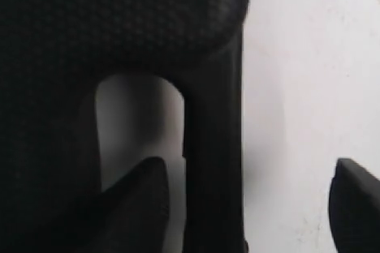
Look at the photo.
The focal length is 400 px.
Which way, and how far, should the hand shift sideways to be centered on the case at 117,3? Left: 26 millimeters.
